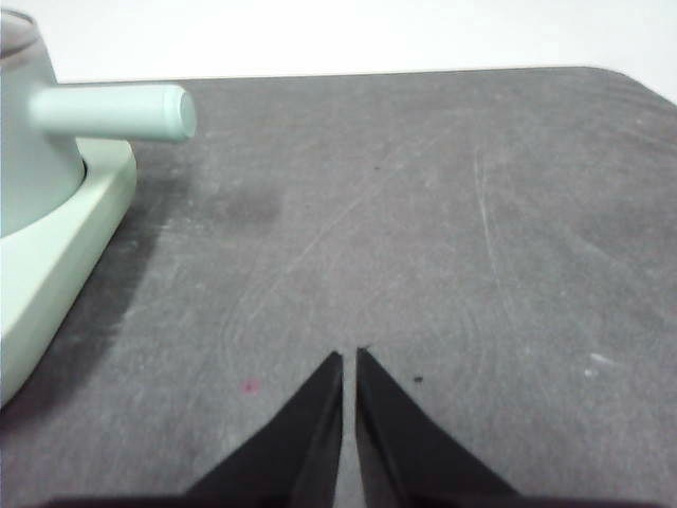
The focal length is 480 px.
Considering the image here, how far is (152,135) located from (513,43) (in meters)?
0.570

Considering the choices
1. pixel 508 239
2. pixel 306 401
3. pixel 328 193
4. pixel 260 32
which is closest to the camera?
pixel 306 401

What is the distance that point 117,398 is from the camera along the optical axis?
0.247 meters

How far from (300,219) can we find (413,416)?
30.2 cm

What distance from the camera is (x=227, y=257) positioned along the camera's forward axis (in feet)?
1.117

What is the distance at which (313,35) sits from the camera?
646 millimetres

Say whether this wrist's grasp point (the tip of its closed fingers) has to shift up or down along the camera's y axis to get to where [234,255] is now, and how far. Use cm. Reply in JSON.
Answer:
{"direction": "up", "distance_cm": 2.7}

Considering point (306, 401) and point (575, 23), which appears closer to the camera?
point (306, 401)

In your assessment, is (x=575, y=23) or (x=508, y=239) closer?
(x=508, y=239)

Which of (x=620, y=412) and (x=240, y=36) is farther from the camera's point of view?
(x=240, y=36)

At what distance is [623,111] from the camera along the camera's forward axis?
56.3cm

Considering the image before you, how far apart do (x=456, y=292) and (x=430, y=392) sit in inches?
3.22

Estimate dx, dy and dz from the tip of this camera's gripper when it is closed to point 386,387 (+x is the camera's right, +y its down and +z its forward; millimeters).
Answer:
(7, -1, -24)

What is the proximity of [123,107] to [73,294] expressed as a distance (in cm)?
10.9

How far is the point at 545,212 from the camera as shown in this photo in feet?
1.268

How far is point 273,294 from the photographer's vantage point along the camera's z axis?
309 mm

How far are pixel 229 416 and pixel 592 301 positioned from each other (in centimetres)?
22.9

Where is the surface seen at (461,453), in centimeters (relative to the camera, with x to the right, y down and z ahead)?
(1.8, 3.2, 7.6)

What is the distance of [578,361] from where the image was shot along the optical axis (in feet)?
0.869

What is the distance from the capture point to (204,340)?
278 millimetres

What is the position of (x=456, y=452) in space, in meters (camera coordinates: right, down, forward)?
(0.017, 0.032, 0.076)

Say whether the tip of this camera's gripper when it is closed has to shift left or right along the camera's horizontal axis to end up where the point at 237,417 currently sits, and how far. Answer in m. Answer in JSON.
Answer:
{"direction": "left", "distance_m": 0.055}

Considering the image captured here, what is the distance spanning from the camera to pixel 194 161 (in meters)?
0.462

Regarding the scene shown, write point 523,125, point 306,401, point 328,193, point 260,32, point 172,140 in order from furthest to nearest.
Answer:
point 260,32
point 523,125
point 328,193
point 172,140
point 306,401

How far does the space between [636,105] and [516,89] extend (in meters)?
0.141

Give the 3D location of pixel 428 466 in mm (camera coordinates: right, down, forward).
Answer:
(12, 32, 72)

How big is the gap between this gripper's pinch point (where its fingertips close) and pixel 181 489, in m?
0.134
